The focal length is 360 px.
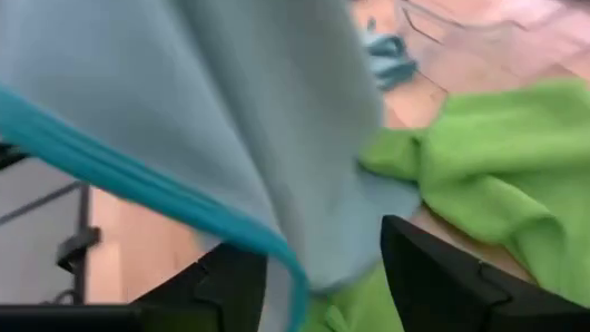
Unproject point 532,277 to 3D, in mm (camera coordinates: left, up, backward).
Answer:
(-190, -89, -287)

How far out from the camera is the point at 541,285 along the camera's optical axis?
0.885ft

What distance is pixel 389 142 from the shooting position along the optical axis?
0.40 m

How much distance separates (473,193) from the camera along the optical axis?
1.042ft

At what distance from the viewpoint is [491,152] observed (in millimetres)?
323

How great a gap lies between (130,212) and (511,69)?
514 millimetres

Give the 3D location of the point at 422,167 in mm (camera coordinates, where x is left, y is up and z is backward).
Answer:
(-124, -2, -352)

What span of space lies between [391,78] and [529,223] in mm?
264

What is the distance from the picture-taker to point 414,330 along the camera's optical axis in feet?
0.28

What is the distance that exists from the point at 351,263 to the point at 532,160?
17.8 cm

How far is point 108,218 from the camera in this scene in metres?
0.47

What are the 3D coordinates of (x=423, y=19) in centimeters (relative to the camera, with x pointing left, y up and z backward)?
(-19.9, 22.6, -56.1)

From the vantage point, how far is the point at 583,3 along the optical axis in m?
0.48

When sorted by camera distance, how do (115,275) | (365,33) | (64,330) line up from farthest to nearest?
(365,33)
(115,275)
(64,330)

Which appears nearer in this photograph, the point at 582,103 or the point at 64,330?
the point at 64,330

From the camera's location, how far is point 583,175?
30.0cm

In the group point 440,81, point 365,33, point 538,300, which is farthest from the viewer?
point 365,33

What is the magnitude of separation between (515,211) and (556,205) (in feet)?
0.12

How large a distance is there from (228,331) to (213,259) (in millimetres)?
17

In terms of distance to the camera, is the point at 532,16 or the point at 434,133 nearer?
the point at 434,133

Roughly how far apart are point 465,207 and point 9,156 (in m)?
0.73

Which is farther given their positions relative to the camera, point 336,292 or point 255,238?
point 336,292

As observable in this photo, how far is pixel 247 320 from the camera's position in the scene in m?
0.08
